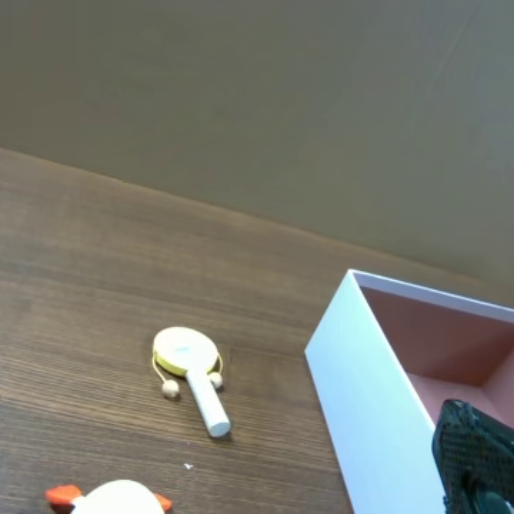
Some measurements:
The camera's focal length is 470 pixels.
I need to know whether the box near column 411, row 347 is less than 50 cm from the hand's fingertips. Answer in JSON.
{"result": true}
